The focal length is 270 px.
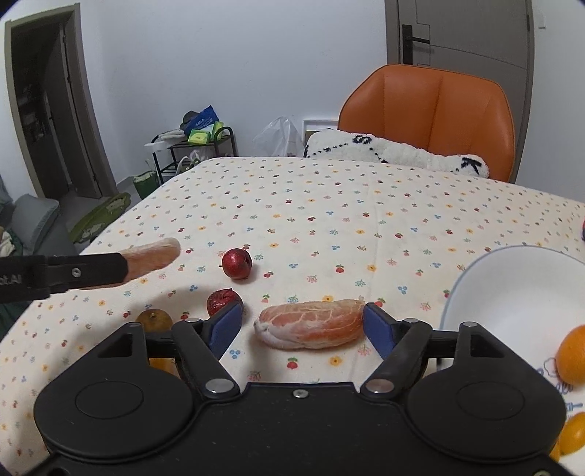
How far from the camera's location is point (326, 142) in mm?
670

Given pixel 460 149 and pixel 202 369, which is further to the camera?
pixel 460 149

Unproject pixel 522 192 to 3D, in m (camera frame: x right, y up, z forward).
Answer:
(0.331, 0.074, 0.304)

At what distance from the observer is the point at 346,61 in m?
1.260

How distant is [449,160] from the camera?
0.526 m

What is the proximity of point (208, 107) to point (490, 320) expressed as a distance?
1.889 metres

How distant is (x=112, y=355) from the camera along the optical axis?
64mm

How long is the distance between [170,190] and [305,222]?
0.226 metres

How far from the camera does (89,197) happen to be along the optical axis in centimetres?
228.6

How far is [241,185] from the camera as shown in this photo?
35.4cm

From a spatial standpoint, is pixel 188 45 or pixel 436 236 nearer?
pixel 436 236

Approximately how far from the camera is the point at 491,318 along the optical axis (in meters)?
0.144

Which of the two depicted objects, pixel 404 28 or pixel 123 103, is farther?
pixel 123 103

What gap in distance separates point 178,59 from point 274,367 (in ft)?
6.797

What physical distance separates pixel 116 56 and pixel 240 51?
1265mm

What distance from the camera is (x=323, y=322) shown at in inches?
5.96

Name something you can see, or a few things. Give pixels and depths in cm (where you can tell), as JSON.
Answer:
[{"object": "brownish-yellow fruit", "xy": [155, 320], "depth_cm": 15.5}, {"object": "orange", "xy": [572, 355]}, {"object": "white bowl", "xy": [511, 292], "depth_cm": 15.0}]

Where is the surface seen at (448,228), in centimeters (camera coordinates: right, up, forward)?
(14.8, 1.4, 24.7)
